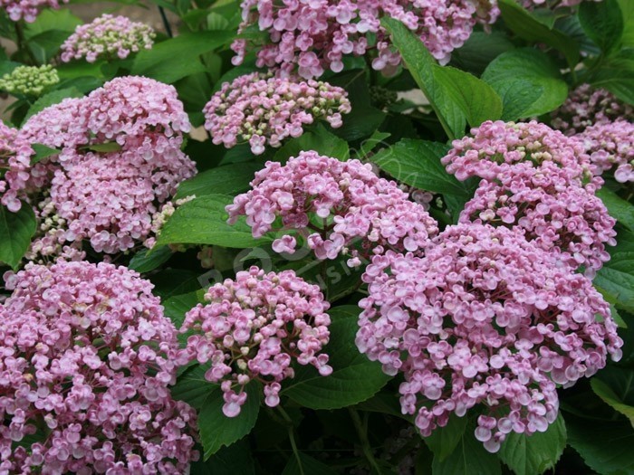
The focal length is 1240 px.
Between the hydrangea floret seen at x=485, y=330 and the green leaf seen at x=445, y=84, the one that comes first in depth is the hydrangea floret.
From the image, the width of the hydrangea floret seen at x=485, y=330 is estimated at 15.5 cm.
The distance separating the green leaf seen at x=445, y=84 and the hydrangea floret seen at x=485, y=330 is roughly 26.2 cm.
